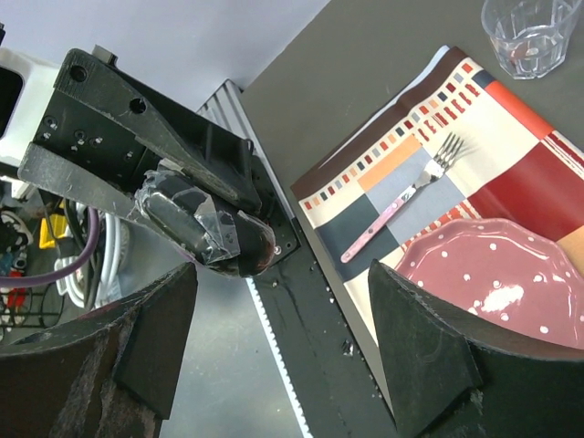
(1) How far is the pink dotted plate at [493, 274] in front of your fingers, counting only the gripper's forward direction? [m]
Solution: Around 0.122 m forward.
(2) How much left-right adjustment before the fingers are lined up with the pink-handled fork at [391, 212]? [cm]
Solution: Just about 13.4 cm right.
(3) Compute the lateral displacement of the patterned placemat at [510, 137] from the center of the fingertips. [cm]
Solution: About 25.3 cm right.
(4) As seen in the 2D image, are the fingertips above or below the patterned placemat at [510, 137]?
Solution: The fingertips appear below the patterned placemat at [510, 137] in the 2D image.
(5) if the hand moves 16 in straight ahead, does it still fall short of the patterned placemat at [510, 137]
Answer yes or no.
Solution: No.
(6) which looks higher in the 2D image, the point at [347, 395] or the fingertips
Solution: In the 2D image, the fingertips appear higher than the point at [347, 395].
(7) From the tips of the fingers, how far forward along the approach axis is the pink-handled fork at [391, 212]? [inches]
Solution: I'd say 9.0 in.
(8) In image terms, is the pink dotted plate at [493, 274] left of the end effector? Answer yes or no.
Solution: No.
